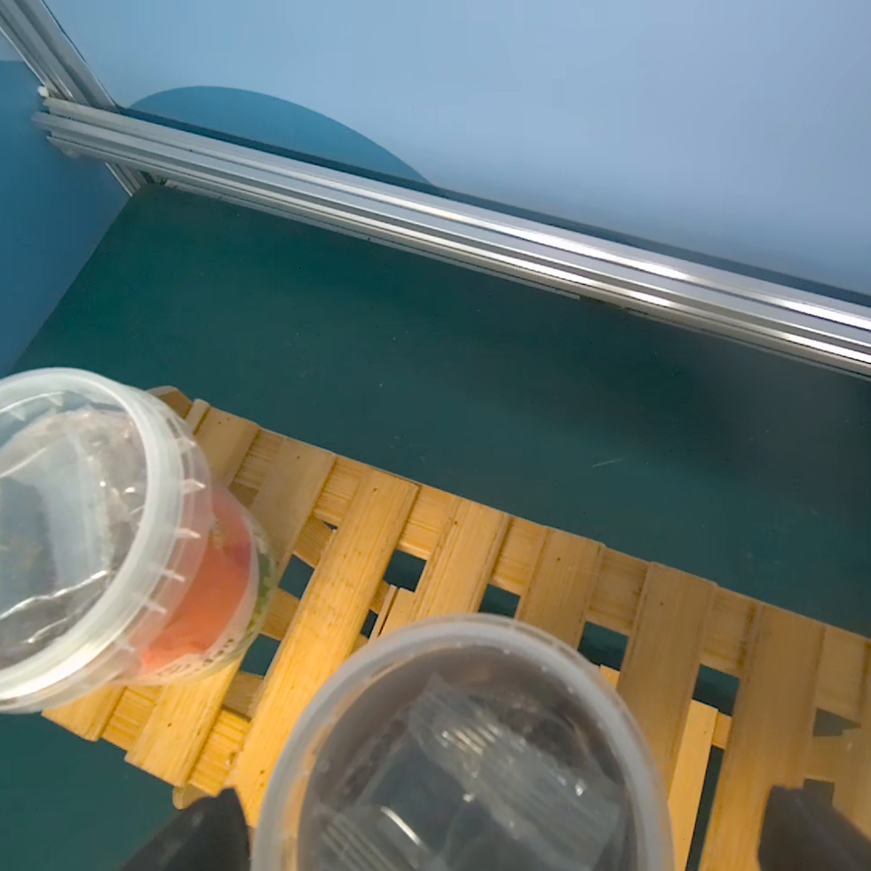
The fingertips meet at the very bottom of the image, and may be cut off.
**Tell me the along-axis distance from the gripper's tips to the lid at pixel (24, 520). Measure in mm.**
47 mm

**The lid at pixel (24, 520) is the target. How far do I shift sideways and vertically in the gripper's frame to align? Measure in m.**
left 0.101 m and up 0.026 m

